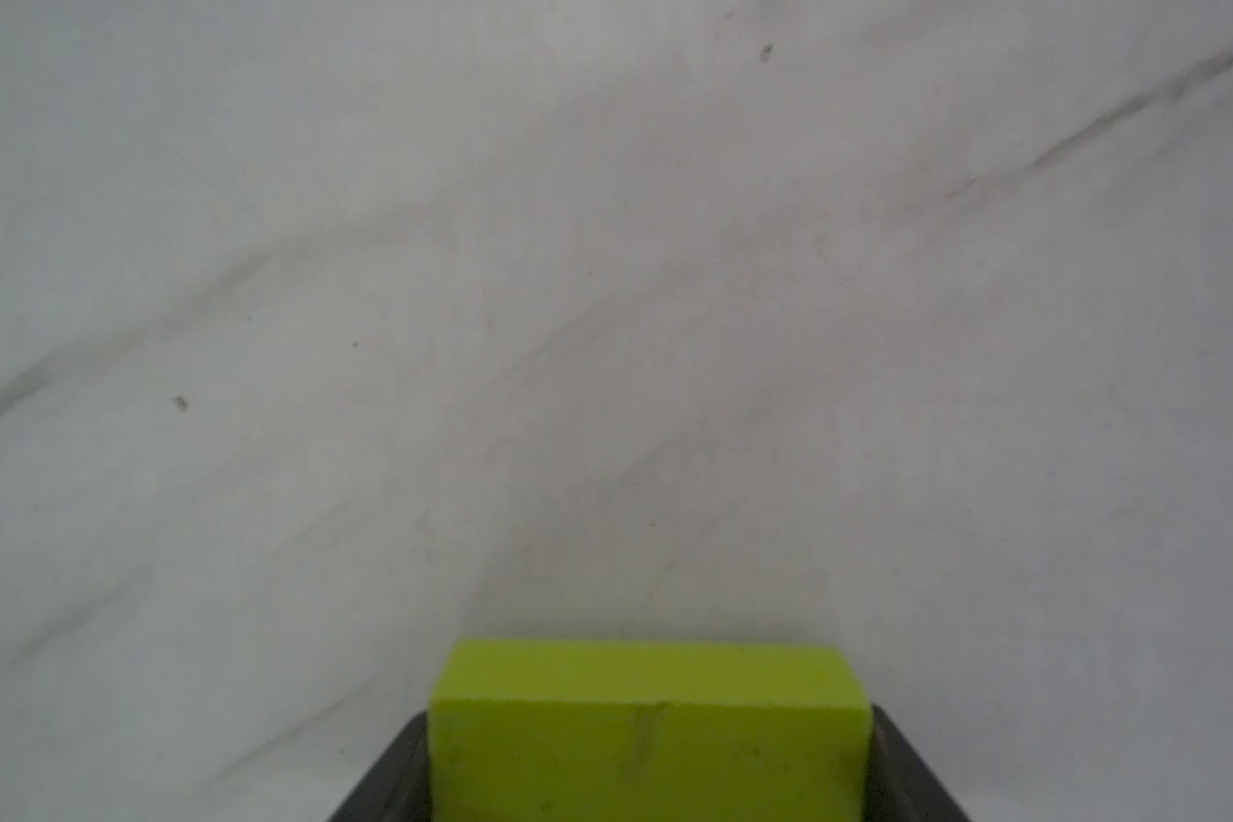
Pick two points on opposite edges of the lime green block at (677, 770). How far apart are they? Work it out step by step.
Physical span ≈ 5.7 cm
Opposite edges: (431, 767), (865, 773)
Span in the image = √((865 − 431)² + (773 − 767)²) = 434 px
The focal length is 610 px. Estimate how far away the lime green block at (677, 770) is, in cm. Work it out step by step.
Distance = focal length × physical span / span in the image = 610 × 5.7 / 434 = 8.0 cm
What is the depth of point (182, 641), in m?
0.100
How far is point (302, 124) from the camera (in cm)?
9.8
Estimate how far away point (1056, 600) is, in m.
0.098
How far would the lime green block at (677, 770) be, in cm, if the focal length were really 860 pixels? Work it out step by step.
Distance = focal length × physical span / span in the image = 860 × 5.7 / 434 = 11.3 cm
